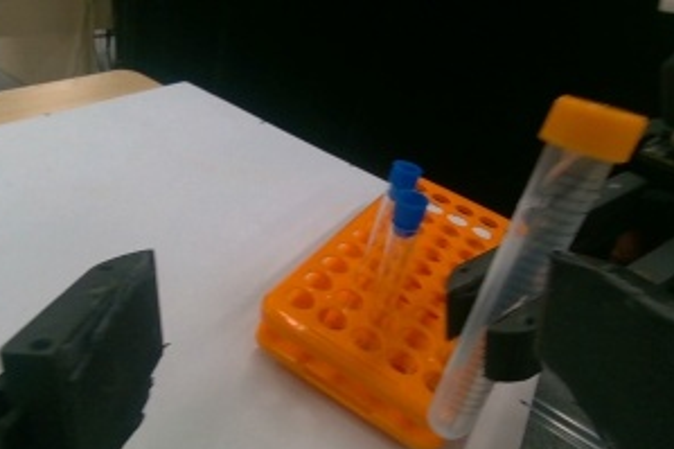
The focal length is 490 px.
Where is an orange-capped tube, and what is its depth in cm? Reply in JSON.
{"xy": [589, 131], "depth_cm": 11.5}
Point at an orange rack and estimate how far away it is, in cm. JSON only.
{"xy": [370, 366], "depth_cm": 25.6}
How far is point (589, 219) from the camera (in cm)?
17.0
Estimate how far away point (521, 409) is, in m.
0.323
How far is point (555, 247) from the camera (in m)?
0.133
